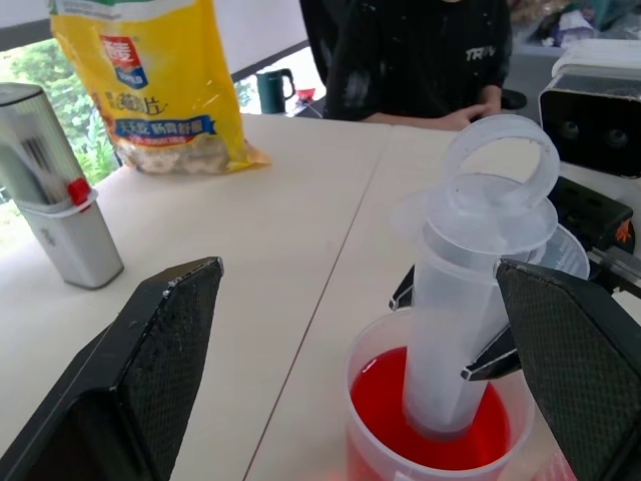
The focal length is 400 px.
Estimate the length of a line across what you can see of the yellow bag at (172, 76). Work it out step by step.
Physical size ≈ 17.4 cm
Opposite edges: (95, 103), (224, 59)
Size in the image = √((224 − 95)² + (103 − 59)²) = 136 px
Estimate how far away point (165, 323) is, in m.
0.07
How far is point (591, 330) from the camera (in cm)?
6.5
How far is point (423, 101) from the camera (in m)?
0.89
